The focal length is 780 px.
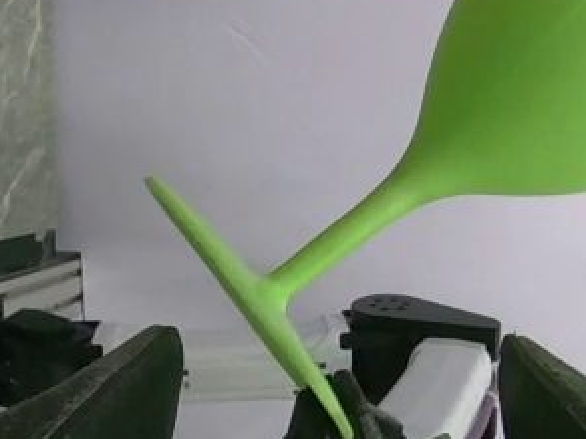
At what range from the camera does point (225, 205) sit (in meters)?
0.891

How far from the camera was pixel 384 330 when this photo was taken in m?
0.586

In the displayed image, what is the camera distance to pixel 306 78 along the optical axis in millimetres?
865

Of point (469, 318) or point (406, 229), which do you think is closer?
point (469, 318)

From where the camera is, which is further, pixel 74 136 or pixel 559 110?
pixel 74 136

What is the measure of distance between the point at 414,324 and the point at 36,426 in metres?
0.504

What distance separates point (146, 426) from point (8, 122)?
2.304 feet

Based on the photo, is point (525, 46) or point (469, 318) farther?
point (469, 318)

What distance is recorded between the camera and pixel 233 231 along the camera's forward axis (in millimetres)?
892

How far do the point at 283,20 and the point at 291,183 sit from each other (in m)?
0.180

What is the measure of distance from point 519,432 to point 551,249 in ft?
2.557

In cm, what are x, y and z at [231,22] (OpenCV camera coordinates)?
(-6.7, -21.8, 87.2)

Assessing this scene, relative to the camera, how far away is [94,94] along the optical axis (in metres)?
0.903

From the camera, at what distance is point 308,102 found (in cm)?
86.7

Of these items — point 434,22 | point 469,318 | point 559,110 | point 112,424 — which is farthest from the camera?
point 434,22

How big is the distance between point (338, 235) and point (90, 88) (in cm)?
77.7

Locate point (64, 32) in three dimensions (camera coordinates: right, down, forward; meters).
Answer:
(-0.258, -0.212, 0.902)

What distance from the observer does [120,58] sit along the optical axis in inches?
35.22

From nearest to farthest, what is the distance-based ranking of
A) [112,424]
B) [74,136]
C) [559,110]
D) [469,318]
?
[112,424] < [559,110] < [469,318] < [74,136]

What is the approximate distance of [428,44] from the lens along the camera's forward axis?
842 mm

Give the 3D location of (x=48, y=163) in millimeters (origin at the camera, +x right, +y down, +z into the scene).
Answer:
(-261, -60, 854)

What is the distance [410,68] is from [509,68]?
0.695 metres

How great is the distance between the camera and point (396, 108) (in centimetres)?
85.3
